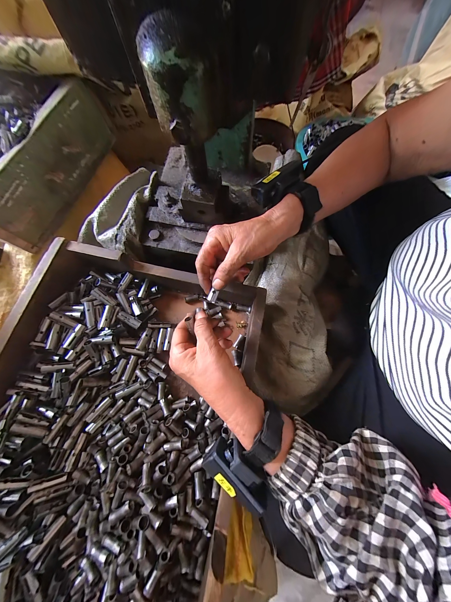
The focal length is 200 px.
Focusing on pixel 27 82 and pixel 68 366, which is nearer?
pixel 68 366

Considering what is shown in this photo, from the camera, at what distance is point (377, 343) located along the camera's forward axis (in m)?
0.305

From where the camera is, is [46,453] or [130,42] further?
[46,453]

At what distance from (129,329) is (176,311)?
3.19 inches

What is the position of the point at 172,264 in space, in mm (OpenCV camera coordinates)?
(-108, -73, 398)

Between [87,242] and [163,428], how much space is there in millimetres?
353

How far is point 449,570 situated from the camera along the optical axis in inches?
5.68

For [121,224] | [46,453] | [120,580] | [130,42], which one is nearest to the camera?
[130,42]

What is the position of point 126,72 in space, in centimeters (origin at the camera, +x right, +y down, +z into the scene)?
(-9.2, -21.1, 18.2)

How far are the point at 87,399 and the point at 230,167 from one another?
0.454 m

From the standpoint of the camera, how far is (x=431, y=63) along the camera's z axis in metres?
0.637

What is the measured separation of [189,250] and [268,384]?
0.270 m

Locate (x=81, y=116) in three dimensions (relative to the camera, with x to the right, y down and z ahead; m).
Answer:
(-0.287, -0.368, 0.393)

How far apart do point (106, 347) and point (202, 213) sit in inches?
10.11

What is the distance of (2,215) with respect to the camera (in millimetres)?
341

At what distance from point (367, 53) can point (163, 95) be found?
38.02 inches

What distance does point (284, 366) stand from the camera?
1.078 feet

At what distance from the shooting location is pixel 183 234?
35.0 centimetres

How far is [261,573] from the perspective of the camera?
0.280 m

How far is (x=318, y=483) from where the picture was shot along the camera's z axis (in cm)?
18.1

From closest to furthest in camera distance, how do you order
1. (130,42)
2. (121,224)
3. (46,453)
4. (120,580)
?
(130,42), (120,580), (46,453), (121,224)

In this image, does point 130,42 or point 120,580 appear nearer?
point 130,42

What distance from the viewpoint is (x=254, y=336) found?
11.32 inches
